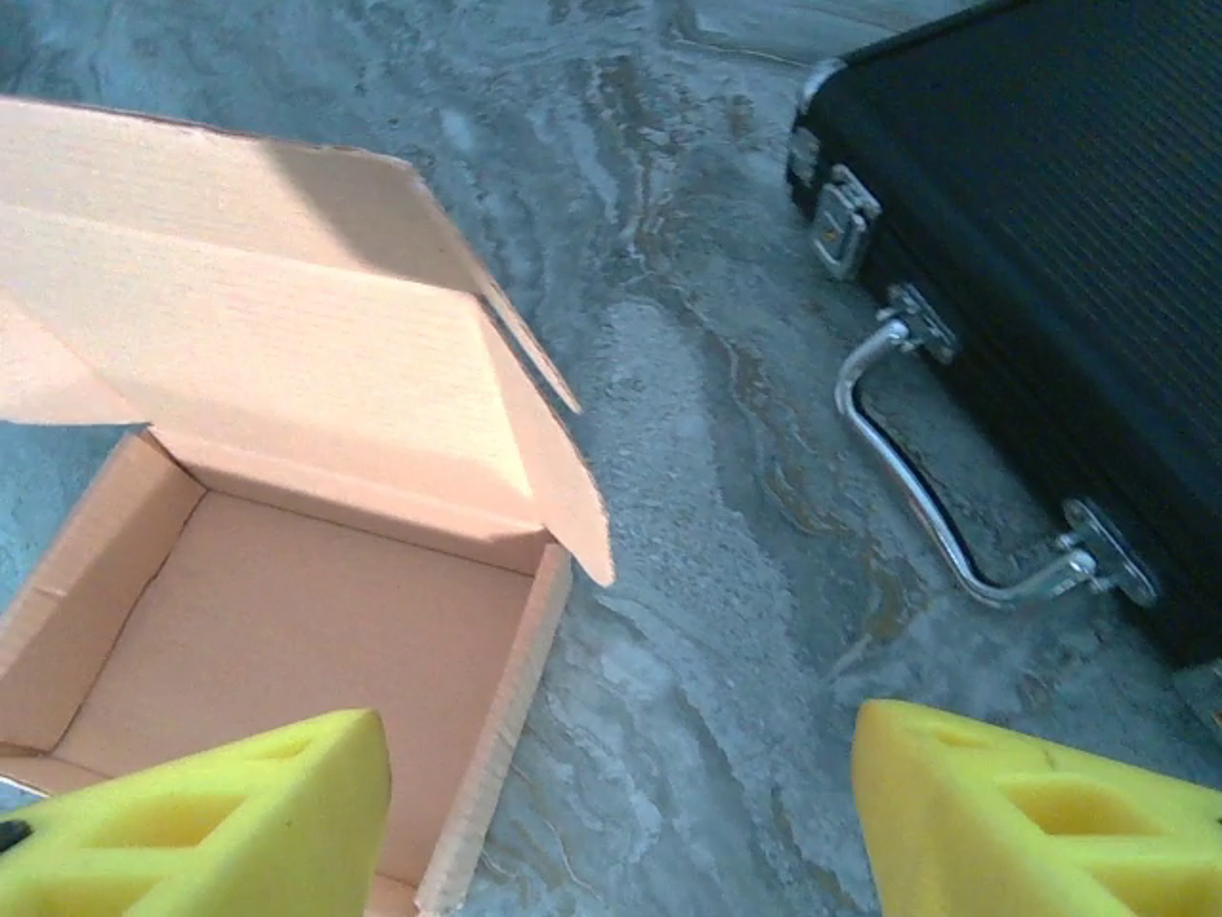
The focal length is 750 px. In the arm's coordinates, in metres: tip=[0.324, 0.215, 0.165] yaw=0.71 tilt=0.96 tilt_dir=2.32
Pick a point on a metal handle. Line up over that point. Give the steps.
Metal handle: at (907, 488)
Going straight down, the gripper lands at: (649, 824)
Gap right in the picture ≈ 0.092 m
Gap up in the picture ≈ 0.102 m
Picture right, in the arm's axes = (cos(yaw), sin(yaw)) = (cos(0.71), sin(0.71)) = (0.758, 0.652)
Picture up, in the arm's axes = (-sin(yaw), cos(yaw)) = (-0.652, 0.758)
Move = gap right × picture right + gap up × picture up = 0.092 × (0.758, 0.652) + 0.102 × (-0.652, 0.758) = (0.003, 0.137) m
Goal = tip + move = (0.324, 0.215) + (0.003, 0.137) = (0.327, 0.352) m
Distance to move = √(0.003² + 0.137²) = 0.137 m
Lined up already (within 0.02 m)? 0.137 ≥ 0.02, so no
